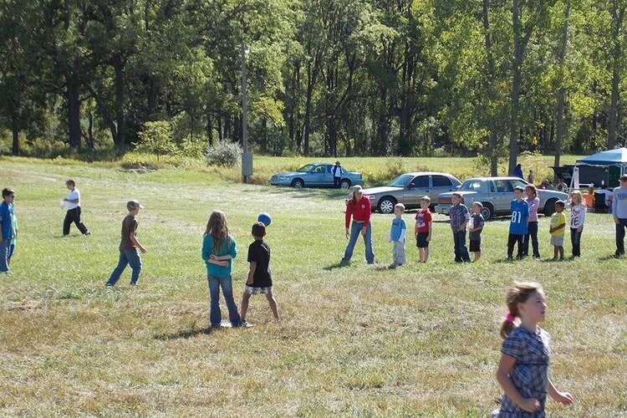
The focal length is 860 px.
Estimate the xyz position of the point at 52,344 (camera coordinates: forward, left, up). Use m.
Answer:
(10.10, 3.08, -1.60)

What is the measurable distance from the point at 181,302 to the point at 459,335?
169 inches

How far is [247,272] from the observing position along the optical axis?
16.1 m

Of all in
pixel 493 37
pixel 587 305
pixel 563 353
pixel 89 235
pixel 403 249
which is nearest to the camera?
pixel 563 353

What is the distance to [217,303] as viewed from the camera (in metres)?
11.2

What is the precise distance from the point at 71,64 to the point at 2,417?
50697 millimetres

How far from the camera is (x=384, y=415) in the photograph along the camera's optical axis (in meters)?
7.45

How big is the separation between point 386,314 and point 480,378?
127 inches

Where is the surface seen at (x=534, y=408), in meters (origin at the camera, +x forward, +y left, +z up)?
(5.16, -1.33, -1.20)

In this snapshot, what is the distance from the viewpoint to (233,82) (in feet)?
198

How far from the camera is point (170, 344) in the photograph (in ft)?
33.3

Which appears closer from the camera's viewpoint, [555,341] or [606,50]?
[555,341]

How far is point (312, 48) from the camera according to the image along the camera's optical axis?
73375mm

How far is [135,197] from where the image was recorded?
3375 centimetres

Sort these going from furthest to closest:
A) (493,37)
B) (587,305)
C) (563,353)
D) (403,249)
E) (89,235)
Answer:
(493,37), (89,235), (403,249), (587,305), (563,353)

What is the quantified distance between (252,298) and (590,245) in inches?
441

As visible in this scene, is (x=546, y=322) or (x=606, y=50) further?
(x=606, y=50)

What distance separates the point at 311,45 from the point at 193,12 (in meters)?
17.5

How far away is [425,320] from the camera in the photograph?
37.7 ft

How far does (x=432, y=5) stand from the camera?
1797 inches

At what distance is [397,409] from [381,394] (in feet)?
1.90

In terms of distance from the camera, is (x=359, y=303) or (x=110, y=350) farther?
(x=359, y=303)

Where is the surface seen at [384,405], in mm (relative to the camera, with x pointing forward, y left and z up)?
(7762, -648, -1776)
